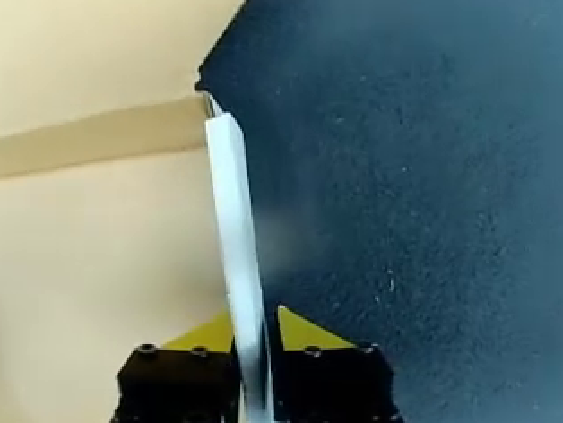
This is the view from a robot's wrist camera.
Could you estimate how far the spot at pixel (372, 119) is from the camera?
114 mm.
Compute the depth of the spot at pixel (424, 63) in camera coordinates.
111 mm.
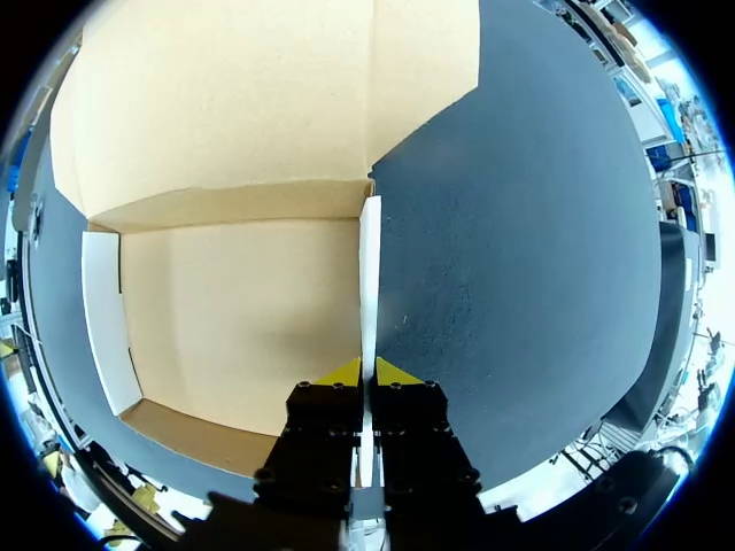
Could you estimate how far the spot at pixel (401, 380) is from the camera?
88 mm.
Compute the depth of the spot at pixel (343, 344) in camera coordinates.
132 mm.
